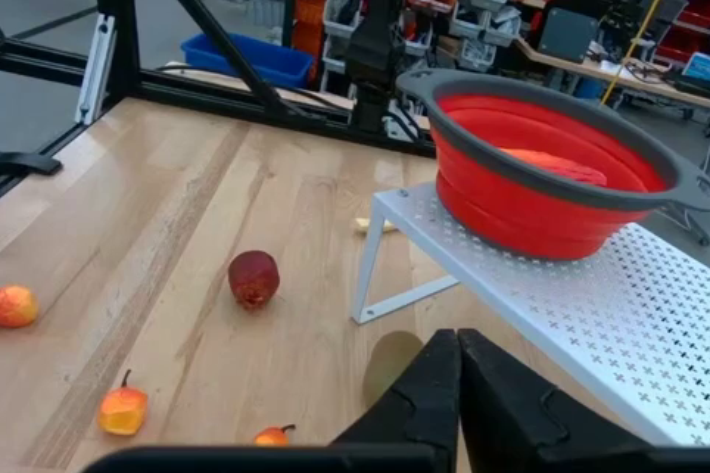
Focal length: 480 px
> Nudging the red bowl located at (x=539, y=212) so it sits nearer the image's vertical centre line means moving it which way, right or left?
left
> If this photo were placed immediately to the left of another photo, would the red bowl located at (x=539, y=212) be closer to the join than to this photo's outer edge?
yes
